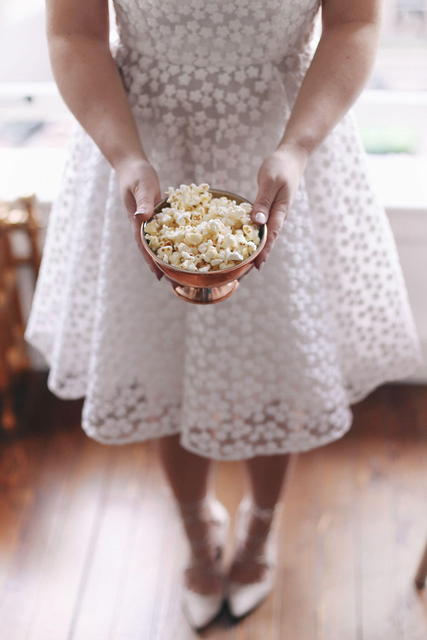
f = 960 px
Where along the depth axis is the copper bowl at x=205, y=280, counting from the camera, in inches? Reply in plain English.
The copper bowl at x=205, y=280 sits 41.0 inches from the camera.
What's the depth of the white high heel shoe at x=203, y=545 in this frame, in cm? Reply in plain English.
The white high heel shoe at x=203, y=545 has a depth from the camera of 146.3 centimeters.
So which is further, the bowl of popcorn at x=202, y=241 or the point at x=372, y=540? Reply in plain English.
Between the bowl of popcorn at x=202, y=241 and the point at x=372, y=540, the more distant from the lens is the point at x=372, y=540.
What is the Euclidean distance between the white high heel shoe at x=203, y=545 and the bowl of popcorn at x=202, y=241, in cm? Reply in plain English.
distance from the white high heel shoe at x=203, y=545 to the bowl of popcorn at x=202, y=241 is roughly 59.1 centimeters
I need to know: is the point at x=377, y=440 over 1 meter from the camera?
Yes.
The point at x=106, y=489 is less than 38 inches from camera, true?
No.
